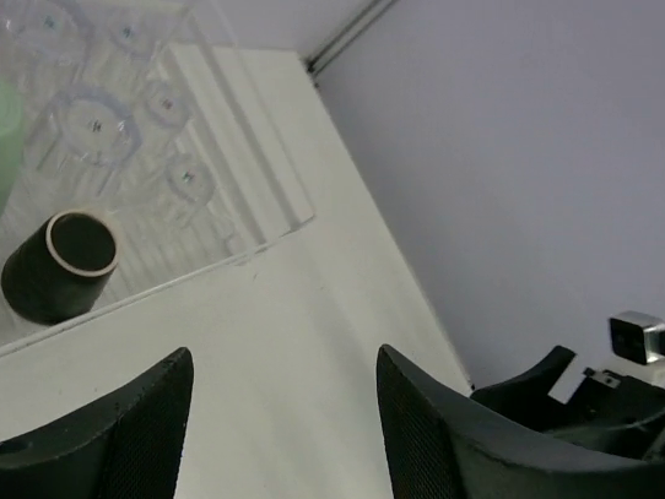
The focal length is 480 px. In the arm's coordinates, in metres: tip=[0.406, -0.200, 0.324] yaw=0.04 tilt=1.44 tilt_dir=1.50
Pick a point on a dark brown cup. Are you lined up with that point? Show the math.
Dark brown cup: pixel (55, 276)
Where the gripper would land if lowered vertically: (31, 481)
Error right in the image ~ -0.040 m (measured in the arm's xy plane; from this camera angle, the point appears right of the landing spot)
Error up in the image ~ 0.107 m
Image right, in the arm's axes = (cos(yaw), sin(yaw)) = (cos(0.04), sin(0.04)) = (0.999, 0.040)
Image up, in the arm's axes = (-sin(yaw), cos(yaw)) = (-0.040, 0.999)
Move = error right * image right + error up * image up = -0.040 * (0.999, 0.040) + 0.107 * (-0.040, 0.999) = (-0.044, 0.105) m
New position = tip + move = (0.406, -0.200) + (-0.044, 0.105) = (0.362, -0.095) m
Distance to move = sqrt((-0.044)**2 + 0.105**2) = 0.114 m
Lined up (within 0.02 m)? 0.114 >= 0.02, so no
